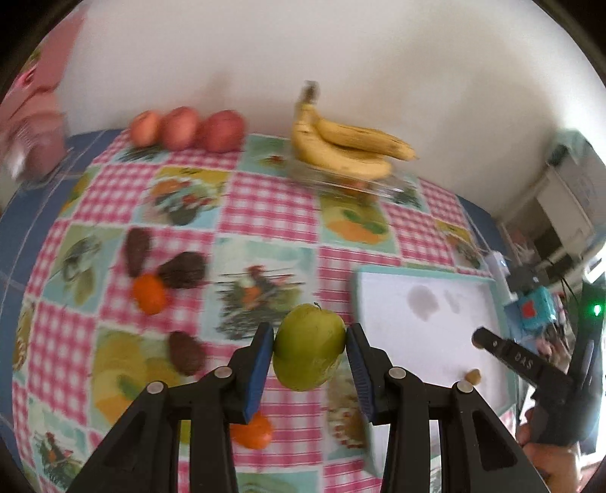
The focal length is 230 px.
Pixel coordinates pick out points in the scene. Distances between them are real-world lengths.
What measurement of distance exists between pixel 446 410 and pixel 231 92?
481mm

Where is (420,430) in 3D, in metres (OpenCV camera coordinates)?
(0.033, 0.047, 0.049)

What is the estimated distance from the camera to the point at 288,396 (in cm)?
19.5

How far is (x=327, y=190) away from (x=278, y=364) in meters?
0.29

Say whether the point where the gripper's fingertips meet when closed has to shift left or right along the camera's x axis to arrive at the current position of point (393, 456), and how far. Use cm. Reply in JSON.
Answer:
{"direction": "right", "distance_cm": 2.4}

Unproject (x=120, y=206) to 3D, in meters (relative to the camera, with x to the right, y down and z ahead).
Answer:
(-0.254, -0.082, 0.233)

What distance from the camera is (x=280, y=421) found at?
0.591 feet

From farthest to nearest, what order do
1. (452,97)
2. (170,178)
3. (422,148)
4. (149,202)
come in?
(422,148), (452,97), (170,178), (149,202)

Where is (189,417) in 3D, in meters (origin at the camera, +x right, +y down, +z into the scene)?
(-0.043, 0.055, 0.064)

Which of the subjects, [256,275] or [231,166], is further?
[231,166]

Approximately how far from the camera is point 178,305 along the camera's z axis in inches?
8.19

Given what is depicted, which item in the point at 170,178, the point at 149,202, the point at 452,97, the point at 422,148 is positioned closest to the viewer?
the point at 149,202

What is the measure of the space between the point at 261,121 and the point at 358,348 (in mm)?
427

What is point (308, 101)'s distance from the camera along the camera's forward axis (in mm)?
266

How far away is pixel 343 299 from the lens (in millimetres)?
262

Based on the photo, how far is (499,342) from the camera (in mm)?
157

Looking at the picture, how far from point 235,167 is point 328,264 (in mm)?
208

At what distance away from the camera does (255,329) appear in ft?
0.72

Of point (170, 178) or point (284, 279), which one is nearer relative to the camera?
point (284, 279)

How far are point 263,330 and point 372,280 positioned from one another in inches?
7.60

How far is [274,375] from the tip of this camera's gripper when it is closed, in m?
0.10

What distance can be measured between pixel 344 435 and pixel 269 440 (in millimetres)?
81

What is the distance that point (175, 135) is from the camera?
11.17 inches

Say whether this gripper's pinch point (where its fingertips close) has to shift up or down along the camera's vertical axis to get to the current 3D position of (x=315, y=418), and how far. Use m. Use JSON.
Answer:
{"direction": "down", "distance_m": 0.111}

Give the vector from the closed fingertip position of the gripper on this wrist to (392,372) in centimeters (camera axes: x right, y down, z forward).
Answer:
(3.3, 0.5, -5.4)

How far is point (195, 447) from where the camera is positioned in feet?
0.14
